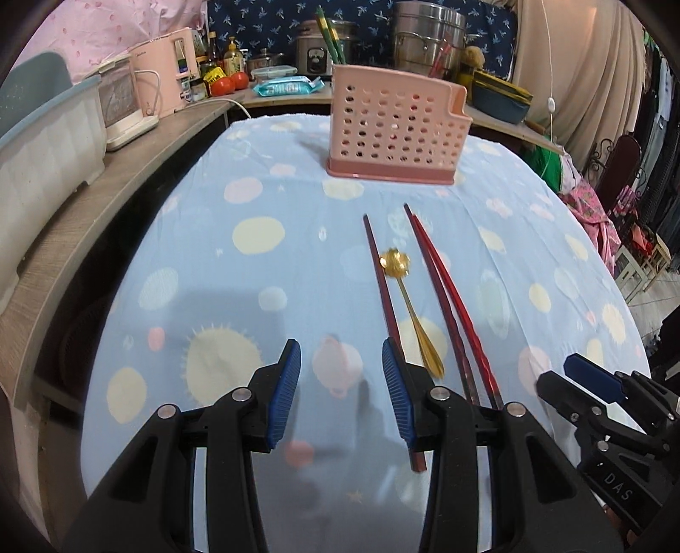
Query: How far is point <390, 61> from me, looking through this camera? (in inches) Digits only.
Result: 27.7
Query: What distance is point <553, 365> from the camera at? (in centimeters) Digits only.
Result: 17.1
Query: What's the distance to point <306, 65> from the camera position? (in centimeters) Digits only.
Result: 70.6
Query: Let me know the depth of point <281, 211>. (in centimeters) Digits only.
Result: 27.1
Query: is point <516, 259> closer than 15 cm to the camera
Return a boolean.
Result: false
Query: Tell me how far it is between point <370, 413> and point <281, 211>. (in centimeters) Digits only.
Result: 21.5
